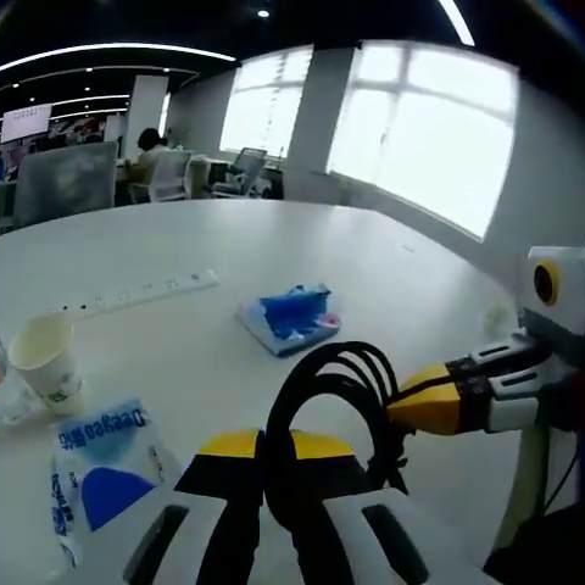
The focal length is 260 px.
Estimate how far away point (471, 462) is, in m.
0.217
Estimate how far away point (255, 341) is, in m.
0.331
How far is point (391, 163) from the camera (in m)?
1.954
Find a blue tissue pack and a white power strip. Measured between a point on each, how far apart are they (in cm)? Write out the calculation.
Blue tissue pack: pixel (291, 322), depth ≈ 36.2 cm
White power strip: pixel (123, 297), depth ≈ 35.1 cm
Difference in the image plane ≈ 26.9 cm
Depth difference = 36.2 − 35.1 = 1.1 cm
Distance = √(difference in the image plane² + depth difference²) = √(26.9² + 1.1²) = 26.9 cm
